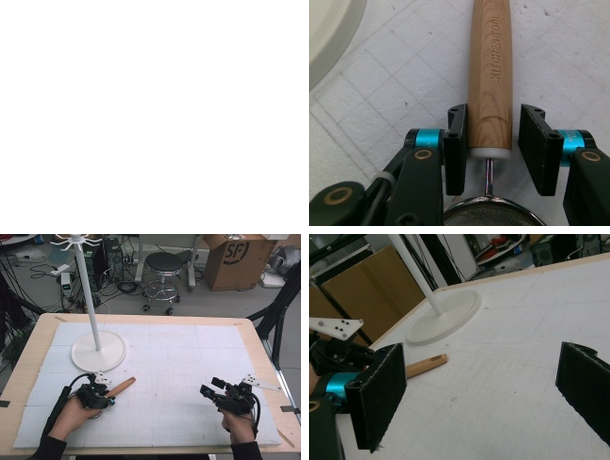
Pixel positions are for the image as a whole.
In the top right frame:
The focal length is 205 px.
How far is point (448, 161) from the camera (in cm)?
7.2
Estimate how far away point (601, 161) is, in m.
0.064
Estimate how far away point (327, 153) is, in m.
0.108
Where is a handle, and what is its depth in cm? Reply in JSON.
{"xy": [491, 71], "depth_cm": 9.0}
